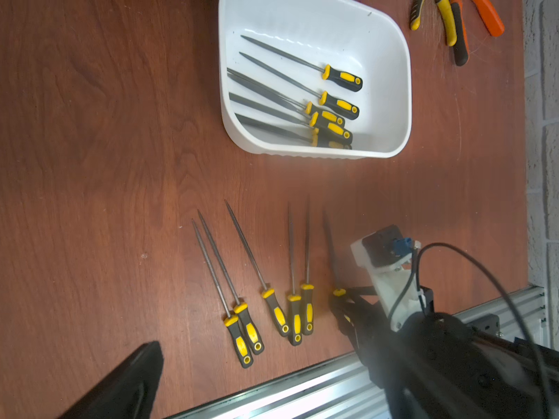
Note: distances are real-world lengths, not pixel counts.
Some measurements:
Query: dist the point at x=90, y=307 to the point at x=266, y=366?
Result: 0.210m.
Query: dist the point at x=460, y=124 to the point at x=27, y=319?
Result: 0.681m.
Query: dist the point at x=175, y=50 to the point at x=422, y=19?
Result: 0.423m.
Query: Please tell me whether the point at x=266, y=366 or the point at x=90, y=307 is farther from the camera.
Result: The point at x=266, y=366.
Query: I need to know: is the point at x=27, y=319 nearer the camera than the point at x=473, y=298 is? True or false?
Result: True.
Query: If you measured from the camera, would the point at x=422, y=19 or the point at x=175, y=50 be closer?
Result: The point at x=175, y=50.
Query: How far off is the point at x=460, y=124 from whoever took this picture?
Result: 0.468m.
